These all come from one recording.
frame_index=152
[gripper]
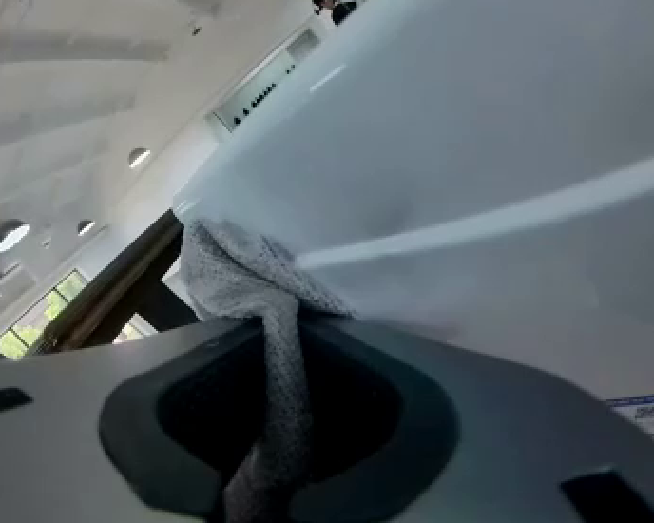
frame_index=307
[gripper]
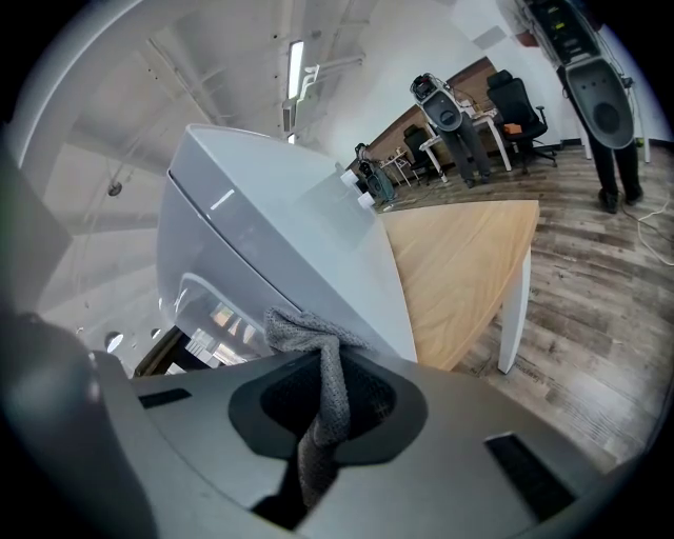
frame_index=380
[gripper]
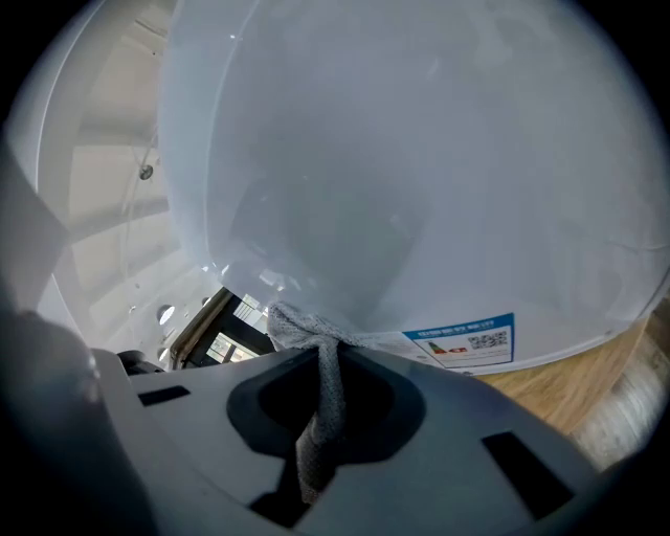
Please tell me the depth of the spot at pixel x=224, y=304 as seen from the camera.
0.43 metres
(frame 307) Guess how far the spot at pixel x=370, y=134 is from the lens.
3.18 metres
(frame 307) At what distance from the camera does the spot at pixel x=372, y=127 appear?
2.98 metres
